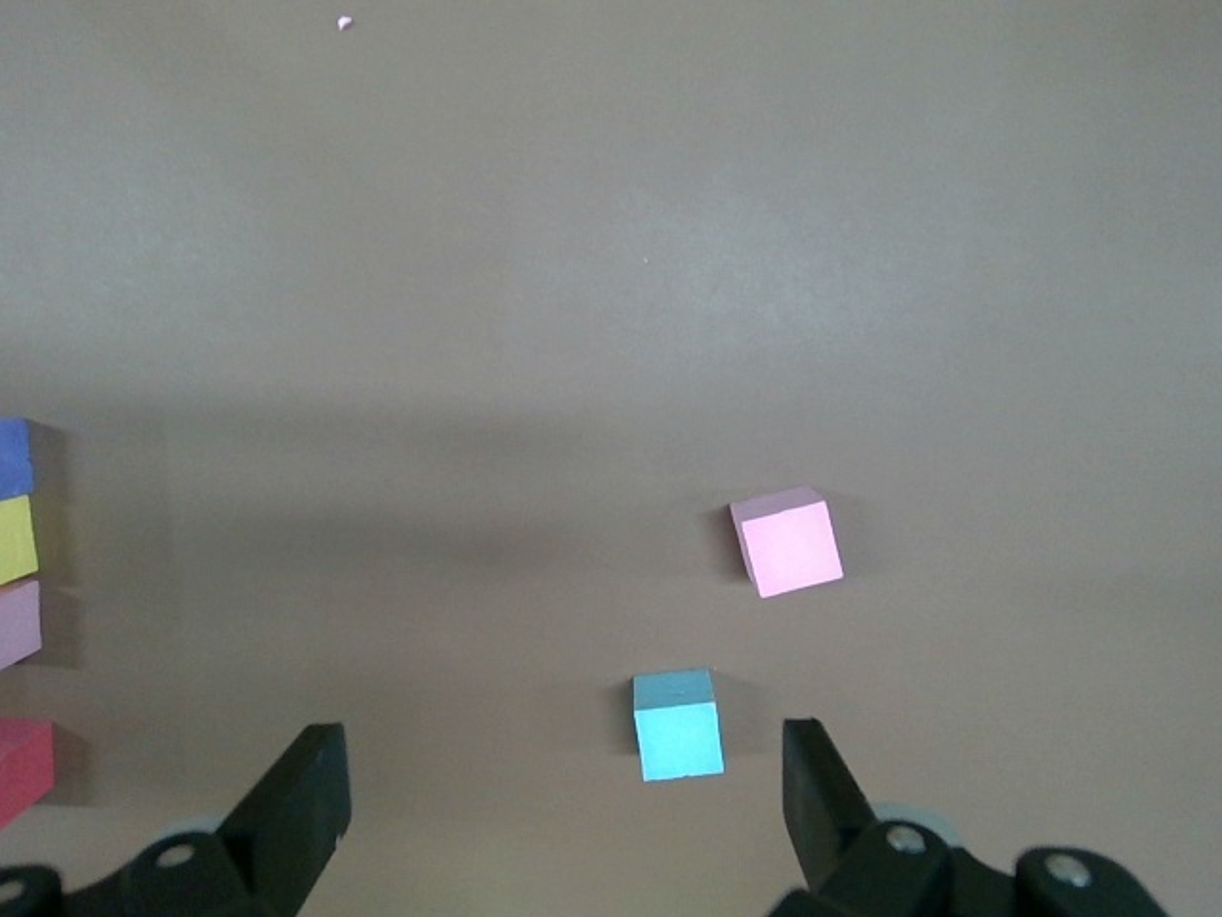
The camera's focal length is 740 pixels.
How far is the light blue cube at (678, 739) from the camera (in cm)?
55.0
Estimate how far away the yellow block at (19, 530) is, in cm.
58.3
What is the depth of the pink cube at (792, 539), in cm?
52.3
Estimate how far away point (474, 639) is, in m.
0.601
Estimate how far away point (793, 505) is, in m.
0.538
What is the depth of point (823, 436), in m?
0.572
